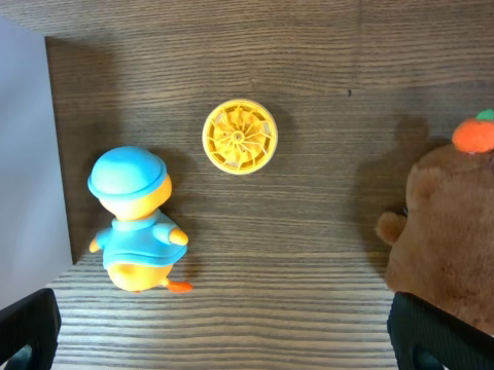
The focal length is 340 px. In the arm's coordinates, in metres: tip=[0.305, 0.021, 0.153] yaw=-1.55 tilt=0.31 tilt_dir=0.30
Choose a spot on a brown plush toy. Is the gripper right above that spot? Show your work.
Brown plush toy: pixel (472, 241)
Where the gripper would land: (246, 201)
Error right in the picture ≈ 0.123 m
Error up in the picture ≈ -0.005 m
Picture right, in the arm's axes = (cos(yaw), sin(yaw)) = (cos(-1.55), sin(-1.55)) = (0.021, -1.000)
Picture up, in the arm's axes = (-sin(yaw), cos(yaw)) = (1.000, 0.021)
Move = error right * picture right + error up * picture up = 0.123 * (0.021, -1.000) + (-0.005) * (1.000, 0.021) = (-0.002, -0.123) m
Goal = tip + move = (0.305, 0.021) + (-0.002, -0.123) = (0.303, -0.102) m
Length of the move = sqrt((-0.002)^2 + (-0.123)^2) = 0.123 m
Lined up (within 0.02 m)? 0.123 >= 0.02, so no
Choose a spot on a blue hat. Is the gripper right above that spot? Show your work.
Blue hat: pixel (130, 173)
Where the gripper would land: (246, 201)
Error right in the picture ≈ -0.074 m
Error up in the picture ≈ 0.026 m
Picture right, in the arm's axes = (cos(yaw), sin(yaw)) = (cos(-1.55), sin(-1.55)) = (0.021, -1.000)
Picture up, in the arm's axes = (-sin(yaw), cos(yaw)) = (1.000, 0.021)
Move = error right * picture right + error up * picture up = -0.074 * (0.021, -1.000) + 0.026 * (1.000, 0.021) = (0.024, 0.075) m
Goal = tip + move = (0.305, 0.021) + (0.024, 0.075) = (0.329, 0.096) m
Length of the move = sqrt(0.024^2 + 0.075^2) = 0.079 m
Lined up (within 0.02 m)? 0.079 >= 0.02, so no
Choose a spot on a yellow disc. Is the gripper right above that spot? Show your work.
Yellow disc: pixel (240, 133)
Where the gripper would land: (246, 201)
Error right in the picture ≈ -0.004 m
Error up in the picture ≈ 0.052 m
Picture right, in the arm's axes = (cos(yaw), sin(yaw)) = (cos(-1.55), sin(-1.55)) = (0.021, -1.000)
Picture up, in the arm's axes = (-sin(yaw), cos(yaw)) = (1.000, 0.021)
Move = error right * picture right + error up * picture up = -0.004 * (0.021, -1.000) + 0.052 * (1.000, 0.021) = (0.052, 0.005) m
Goal = tip + move = (0.305, 0.021) + (0.052, 0.005) = (0.357, 0.026) m
Length of the move = sqrt(0.052^2 + 0.005^2) = 0.052 m
Lined up (within 0.02 m)? 0.052 >= 0.02, so no
